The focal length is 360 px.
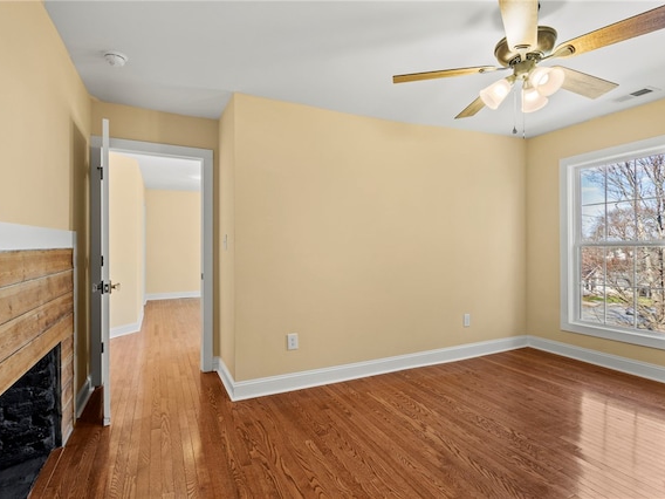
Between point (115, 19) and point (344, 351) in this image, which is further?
point (344, 351)

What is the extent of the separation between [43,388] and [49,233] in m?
0.91

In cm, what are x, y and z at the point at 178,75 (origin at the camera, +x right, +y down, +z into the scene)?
(-111, -125, 254)

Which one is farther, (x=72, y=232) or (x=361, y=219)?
(x=361, y=219)

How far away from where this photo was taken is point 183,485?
1.82 metres

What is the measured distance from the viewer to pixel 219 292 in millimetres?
3428

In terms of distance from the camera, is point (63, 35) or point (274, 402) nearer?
point (63, 35)

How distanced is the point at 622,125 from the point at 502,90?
234 centimetres

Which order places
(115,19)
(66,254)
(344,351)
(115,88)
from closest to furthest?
(115,19) → (66,254) → (115,88) → (344,351)

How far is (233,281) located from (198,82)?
1.55m

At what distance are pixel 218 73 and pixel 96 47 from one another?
0.74 m

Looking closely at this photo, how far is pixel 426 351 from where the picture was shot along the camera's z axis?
12.3ft

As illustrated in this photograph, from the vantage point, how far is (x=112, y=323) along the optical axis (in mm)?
4744

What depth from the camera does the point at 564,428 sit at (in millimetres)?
2448

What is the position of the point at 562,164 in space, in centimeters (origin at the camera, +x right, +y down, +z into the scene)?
(252, -93, 404)

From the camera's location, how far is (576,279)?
4016 mm

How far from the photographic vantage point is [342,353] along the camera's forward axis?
330cm

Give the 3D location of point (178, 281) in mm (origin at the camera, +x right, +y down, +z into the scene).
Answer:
(-3608, 753, 8255)

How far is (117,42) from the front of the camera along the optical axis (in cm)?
213

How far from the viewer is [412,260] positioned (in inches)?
146

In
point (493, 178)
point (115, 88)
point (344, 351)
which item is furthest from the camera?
point (493, 178)

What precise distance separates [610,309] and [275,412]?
3.50 m

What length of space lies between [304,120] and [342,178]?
61 cm
